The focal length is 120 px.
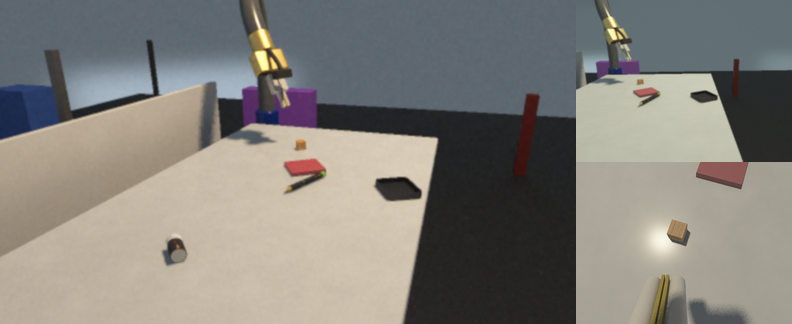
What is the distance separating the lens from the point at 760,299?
0.570ft

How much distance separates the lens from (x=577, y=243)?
0.201 m

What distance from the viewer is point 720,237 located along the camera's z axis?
197 mm

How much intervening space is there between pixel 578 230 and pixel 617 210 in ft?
0.242

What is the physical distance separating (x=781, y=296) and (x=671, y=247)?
179 millimetres

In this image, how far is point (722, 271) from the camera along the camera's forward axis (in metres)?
0.185

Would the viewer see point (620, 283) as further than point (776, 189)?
No

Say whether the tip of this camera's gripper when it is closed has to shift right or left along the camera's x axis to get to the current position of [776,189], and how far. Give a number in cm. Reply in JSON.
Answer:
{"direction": "right", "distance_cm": 17.9}

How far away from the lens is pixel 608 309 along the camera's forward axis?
0.175 meters

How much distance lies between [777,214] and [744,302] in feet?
0.517

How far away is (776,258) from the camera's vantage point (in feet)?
0.614

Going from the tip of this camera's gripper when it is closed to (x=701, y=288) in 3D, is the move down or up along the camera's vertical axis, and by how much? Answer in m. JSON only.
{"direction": "down", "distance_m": 0.042}

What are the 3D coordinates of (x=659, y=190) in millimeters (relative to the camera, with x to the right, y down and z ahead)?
(-45, -98, 222)

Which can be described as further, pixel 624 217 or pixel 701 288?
pixel 624 217

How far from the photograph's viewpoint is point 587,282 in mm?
185

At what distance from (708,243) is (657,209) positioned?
0.108 m

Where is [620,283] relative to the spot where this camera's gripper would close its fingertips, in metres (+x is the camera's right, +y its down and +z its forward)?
(-0.086, 0.036, 0.107)

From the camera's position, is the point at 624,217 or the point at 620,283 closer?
the point at 620,283

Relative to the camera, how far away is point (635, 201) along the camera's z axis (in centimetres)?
21.8

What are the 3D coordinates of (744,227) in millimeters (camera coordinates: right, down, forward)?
(102, -26, 201)

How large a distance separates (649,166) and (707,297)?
262 millimetres

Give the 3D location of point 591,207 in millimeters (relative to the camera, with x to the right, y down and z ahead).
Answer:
(-168, -65, 217)

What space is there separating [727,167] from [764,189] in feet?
0.255

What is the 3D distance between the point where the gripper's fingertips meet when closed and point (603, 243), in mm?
177

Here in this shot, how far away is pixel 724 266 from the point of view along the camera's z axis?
0.186 meters
